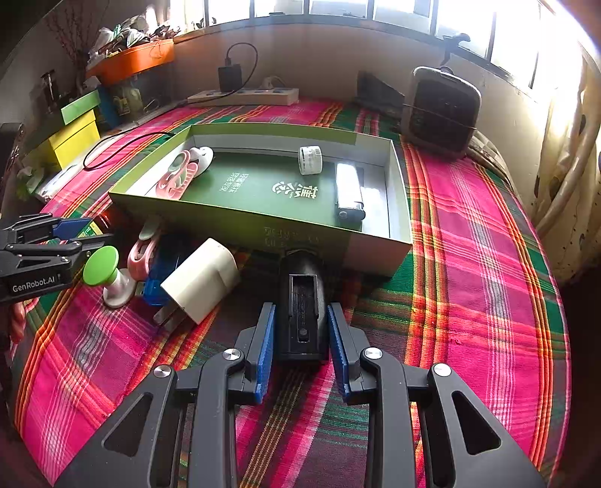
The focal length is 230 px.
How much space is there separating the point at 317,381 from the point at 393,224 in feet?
0.408

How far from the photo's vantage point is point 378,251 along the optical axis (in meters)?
0.130

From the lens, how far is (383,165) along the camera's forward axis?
0.748ft

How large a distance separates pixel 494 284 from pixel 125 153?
0.516 meters

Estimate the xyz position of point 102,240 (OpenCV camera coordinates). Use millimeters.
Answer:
(-154, -9, 132)

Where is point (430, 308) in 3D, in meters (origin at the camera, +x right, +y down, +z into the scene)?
(0.087, 0.037, 0.131)

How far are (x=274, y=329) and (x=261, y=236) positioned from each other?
0.196 feet

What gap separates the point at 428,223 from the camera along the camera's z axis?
182 millimetres

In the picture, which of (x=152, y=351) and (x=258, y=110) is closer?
(x=152, y=351)

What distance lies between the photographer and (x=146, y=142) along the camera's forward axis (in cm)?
29.8

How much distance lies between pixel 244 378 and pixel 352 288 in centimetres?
9.0

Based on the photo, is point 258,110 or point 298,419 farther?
point 258,110

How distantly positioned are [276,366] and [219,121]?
0.375 metres

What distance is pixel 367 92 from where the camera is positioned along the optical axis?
0.394 metres

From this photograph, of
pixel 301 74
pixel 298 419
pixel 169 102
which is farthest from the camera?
pixel 169 102

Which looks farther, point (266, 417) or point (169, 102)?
point (169, 102)

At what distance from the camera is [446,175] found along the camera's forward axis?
24.7 centimetres

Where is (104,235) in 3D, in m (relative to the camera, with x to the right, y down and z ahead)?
(-0.153, -0.013, 0.135)

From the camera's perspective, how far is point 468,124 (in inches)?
8.98

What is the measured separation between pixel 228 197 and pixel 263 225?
0.077 metres

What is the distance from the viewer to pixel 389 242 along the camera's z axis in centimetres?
12.2

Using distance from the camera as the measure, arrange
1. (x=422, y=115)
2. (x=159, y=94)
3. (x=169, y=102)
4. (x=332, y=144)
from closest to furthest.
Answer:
(x=332, y=144), (x=422, y=115), (x=159, y=94), (x=169, y=102)

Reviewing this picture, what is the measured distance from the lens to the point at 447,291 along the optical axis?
0.140 metres
